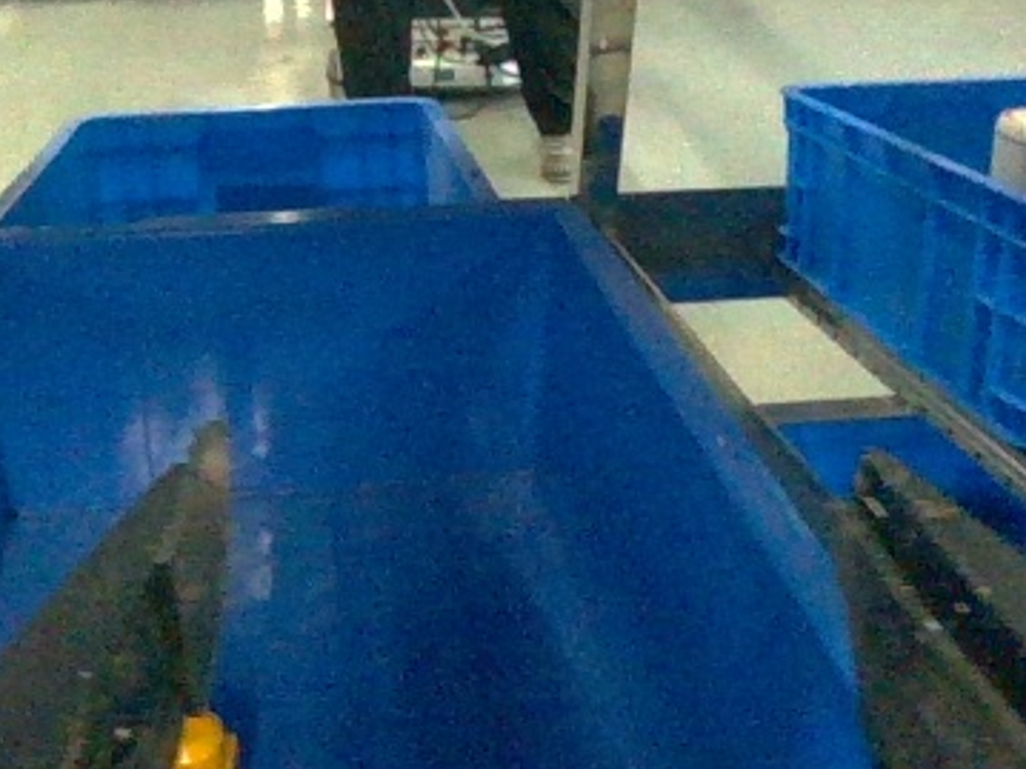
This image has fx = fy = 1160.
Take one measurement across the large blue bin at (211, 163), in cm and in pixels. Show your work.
Real size ≈ 32.4 cm
Edge pixels: (24, 175), (463, 148)
Size in the image = √((463 - 24)² + (175 - 148)²) = 440 px
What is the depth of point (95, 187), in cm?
99.9
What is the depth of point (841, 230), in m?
0.962
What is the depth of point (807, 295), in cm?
104.2
